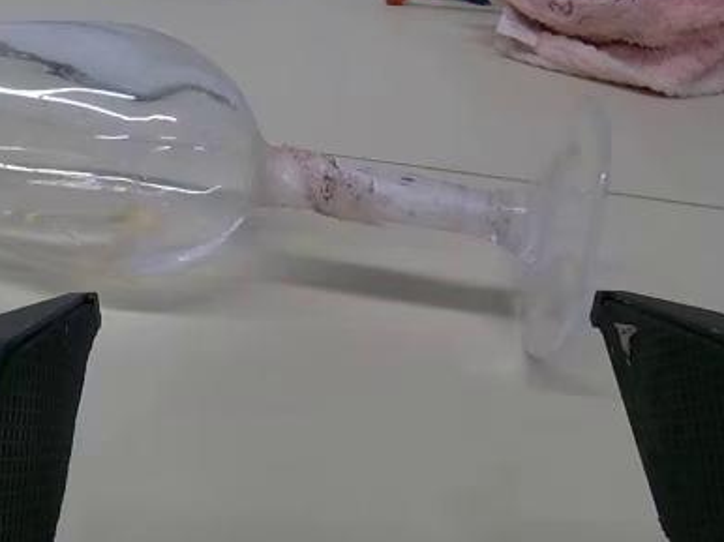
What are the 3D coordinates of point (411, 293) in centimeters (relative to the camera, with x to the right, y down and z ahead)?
(1.5, 0.7, 23.6)

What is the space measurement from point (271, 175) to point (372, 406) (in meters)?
0.071

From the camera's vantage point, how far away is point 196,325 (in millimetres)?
207

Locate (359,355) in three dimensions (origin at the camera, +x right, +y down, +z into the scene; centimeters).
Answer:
(-0.1, 2.3, 20.8)

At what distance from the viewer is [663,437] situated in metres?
0.093

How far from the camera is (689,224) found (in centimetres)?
31.0

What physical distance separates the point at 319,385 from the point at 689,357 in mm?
119

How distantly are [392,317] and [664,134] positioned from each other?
245mm

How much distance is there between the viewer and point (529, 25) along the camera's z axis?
1.538ft

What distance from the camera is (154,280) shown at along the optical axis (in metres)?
0.220

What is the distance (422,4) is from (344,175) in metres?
0.392

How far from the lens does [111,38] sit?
202 mm

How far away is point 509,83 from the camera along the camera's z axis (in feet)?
1.434

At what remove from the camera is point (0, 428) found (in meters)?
0.066

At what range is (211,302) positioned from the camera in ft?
0.709

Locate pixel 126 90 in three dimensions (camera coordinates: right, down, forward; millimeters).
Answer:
(-65, -49, 196)

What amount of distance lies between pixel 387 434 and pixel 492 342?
2.10 inches

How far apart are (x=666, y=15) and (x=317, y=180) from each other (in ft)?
1.020
